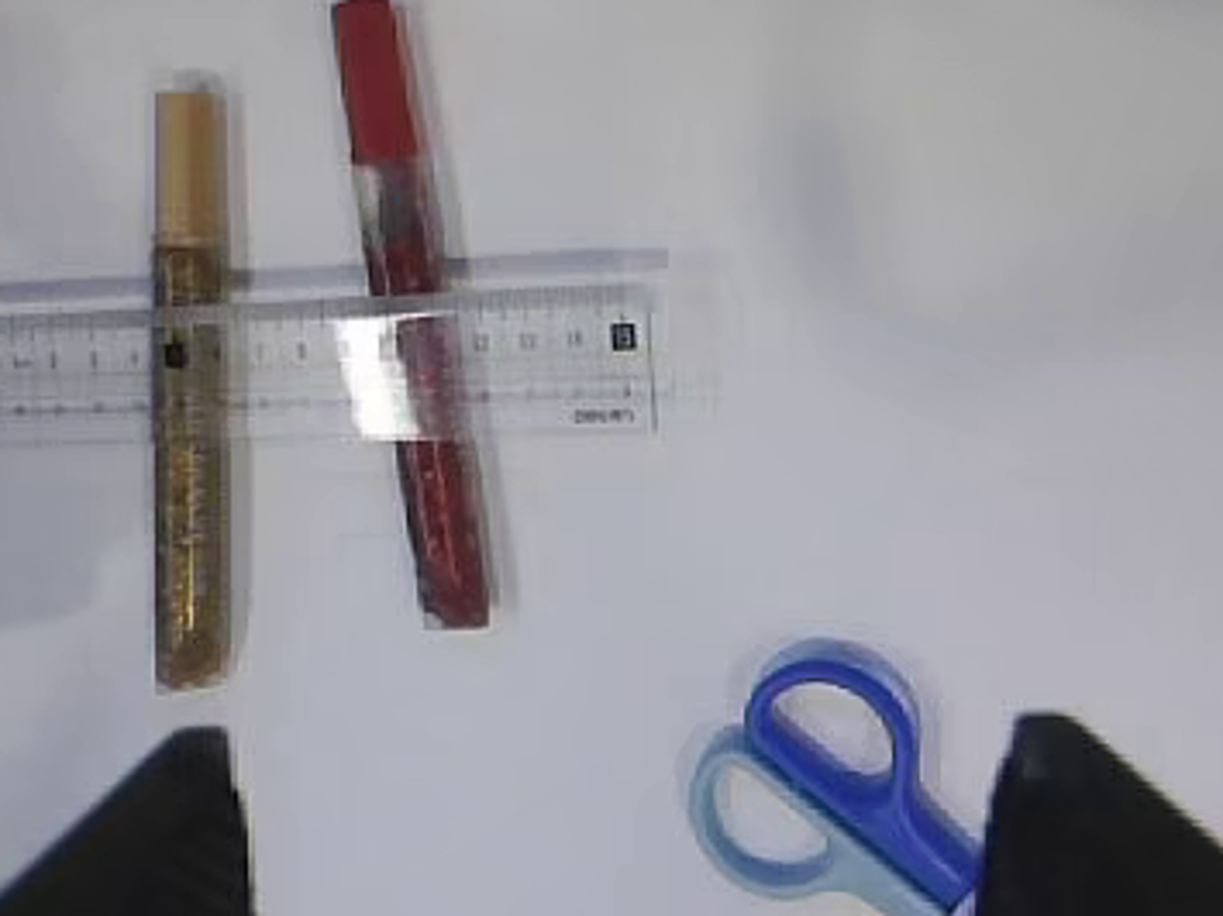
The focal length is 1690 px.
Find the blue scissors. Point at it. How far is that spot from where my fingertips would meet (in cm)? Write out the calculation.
Where the fingertips would meet: pixel (603, 768), depth ≈ 12.1 cm
Blue scissors: pixel (893, 855), depth ≈ 33.0 cm
Forward = object depth - fingertip depth = 33.0 - 12.1 = 20.9 cm
Right of the fingertips ≈ 5.5 cm
Down from the fingertips ≈ 6.1 cm
Total distance = √(forward² + right² + down²) = √(20.9² + 5.5² + 6.1²) = 22.5 cm
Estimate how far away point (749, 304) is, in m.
0.332
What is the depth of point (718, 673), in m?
0.343
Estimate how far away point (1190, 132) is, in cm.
30.2
